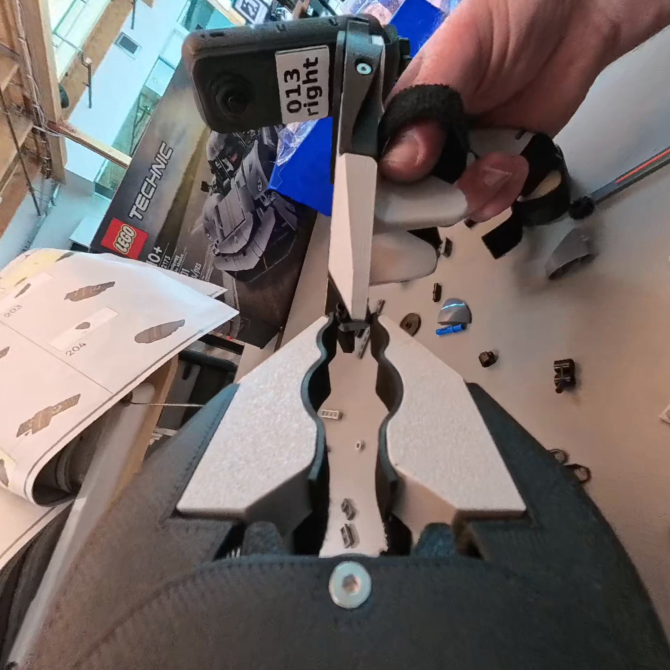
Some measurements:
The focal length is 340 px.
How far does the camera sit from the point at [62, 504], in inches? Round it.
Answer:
~10 inches.
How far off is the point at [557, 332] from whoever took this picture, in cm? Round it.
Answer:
~19 centimeters.
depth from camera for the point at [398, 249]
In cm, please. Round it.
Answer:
~19 centimeters.
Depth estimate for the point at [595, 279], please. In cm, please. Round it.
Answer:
~18 centimeters.
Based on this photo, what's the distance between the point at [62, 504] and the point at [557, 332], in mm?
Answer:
~362 millimeters.
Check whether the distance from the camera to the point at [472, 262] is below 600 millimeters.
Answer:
Yes.
